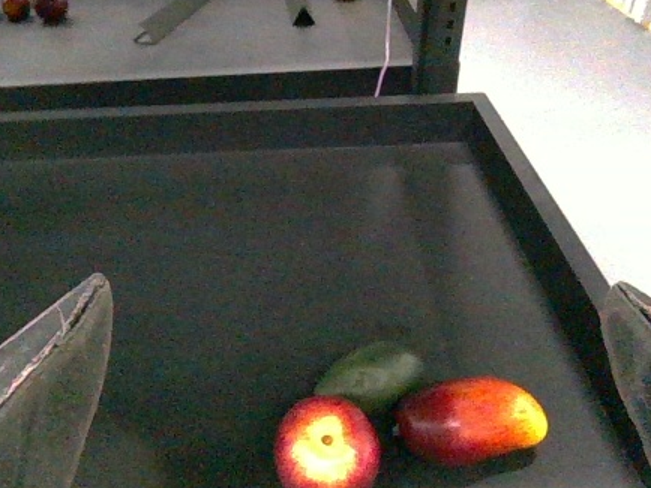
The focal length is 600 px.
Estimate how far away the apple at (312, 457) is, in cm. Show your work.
Actual size ~ 7.8 cm
Opposite edges: (275, 457), (380, 457)
Apparent size = 380 - 275 = 105 px
Distance = focal length * actual size / apparent size = 600 * 7.8 / 105 = 44.6 cm
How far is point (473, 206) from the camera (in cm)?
77.4
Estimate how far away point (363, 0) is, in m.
1.41
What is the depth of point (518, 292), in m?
0.65
